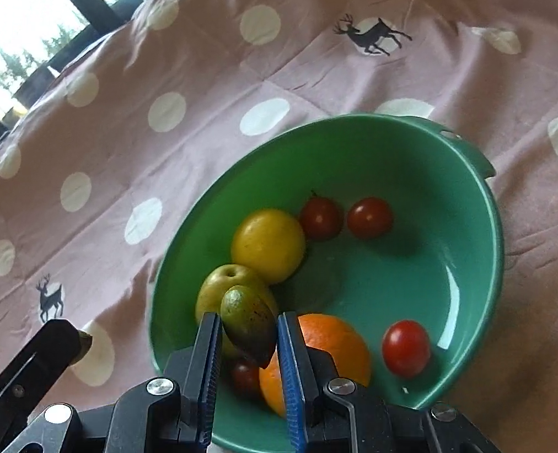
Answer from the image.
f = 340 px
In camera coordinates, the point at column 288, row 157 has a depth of 242 mm.
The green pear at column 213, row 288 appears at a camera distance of 202 mm.
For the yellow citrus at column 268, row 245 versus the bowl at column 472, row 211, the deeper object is the yellow citrus.
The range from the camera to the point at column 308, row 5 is 429 mm.
